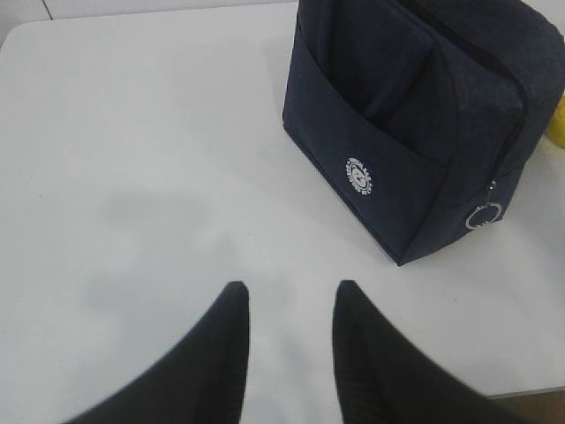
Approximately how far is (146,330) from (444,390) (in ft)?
1.03

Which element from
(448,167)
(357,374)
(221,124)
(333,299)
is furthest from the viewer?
(221,124)

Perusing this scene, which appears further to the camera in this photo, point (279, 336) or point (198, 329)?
point (279, 336)

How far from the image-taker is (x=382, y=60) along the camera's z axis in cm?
30.3

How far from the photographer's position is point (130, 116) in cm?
49.6

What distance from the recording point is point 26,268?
37.9cm

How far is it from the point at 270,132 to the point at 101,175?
18.2cm

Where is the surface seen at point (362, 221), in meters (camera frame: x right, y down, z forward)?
(0.073, 0.022, 0.399)

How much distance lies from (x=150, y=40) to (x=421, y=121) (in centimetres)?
43.0

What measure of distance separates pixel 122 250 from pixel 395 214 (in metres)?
0.24

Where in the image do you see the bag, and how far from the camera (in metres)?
[415,115], 0.295 metres

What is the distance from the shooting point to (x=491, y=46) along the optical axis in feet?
0.97

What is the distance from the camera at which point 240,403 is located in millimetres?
104

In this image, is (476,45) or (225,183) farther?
(225,183)

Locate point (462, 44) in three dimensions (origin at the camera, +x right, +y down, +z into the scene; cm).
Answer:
(12.0, -10.3, 29.4)

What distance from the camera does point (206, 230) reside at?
1.319ft

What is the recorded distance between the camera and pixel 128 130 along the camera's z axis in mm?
483

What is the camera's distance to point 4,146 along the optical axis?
469mm
